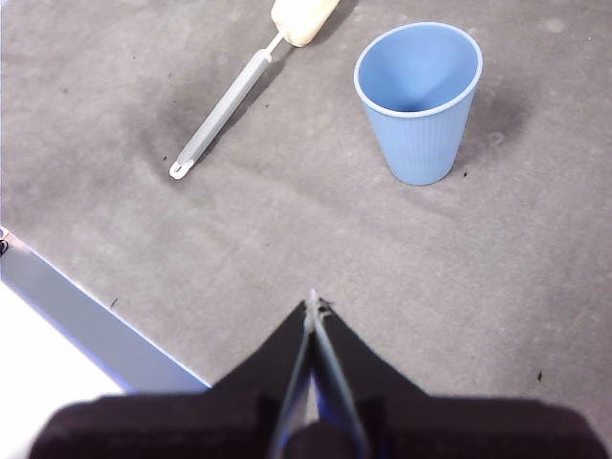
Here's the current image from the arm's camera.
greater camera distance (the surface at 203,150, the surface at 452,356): the surface at 203,150
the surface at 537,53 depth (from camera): 0.40 metres
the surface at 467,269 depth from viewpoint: 0.33 metres
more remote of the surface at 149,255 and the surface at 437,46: the surface at 149,255
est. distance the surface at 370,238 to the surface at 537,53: 0.23 metres
